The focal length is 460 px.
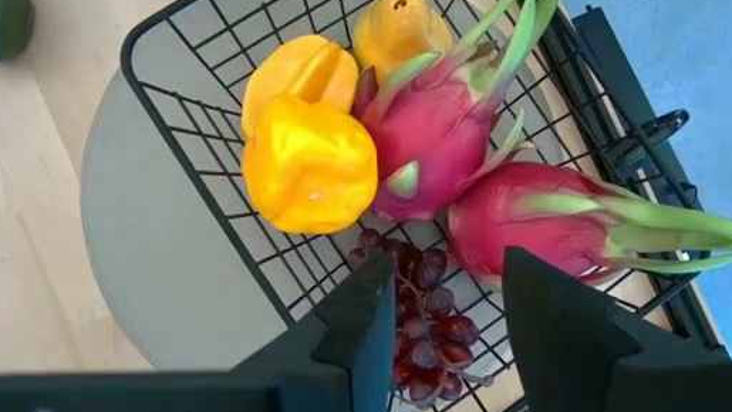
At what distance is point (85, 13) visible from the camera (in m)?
0.370

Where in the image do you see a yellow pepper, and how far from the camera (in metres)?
[307, 165], 0.244 metres

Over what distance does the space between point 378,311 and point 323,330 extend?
1.6 cm

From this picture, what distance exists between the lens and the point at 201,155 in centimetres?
35.8

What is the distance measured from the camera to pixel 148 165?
0.357 meters

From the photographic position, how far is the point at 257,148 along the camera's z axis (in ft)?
0.831

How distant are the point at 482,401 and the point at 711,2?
53.01 inches

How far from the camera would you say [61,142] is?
36.1 cm

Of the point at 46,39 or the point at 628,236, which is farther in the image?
the point at 46,39

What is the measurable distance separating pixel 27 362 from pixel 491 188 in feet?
1.143

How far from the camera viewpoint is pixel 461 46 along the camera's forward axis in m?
0.253

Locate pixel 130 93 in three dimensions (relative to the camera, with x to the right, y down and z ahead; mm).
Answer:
(-180, -87, 362)

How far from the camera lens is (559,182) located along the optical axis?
26.3cm

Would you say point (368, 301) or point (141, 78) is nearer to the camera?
point (368, 301)

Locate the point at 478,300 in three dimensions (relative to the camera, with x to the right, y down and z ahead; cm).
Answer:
(8.8, 7.4, 35.7)

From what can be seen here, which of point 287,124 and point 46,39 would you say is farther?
point 46,39

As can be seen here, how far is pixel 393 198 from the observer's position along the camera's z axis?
0.289 m

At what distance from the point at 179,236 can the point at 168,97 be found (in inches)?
4.23
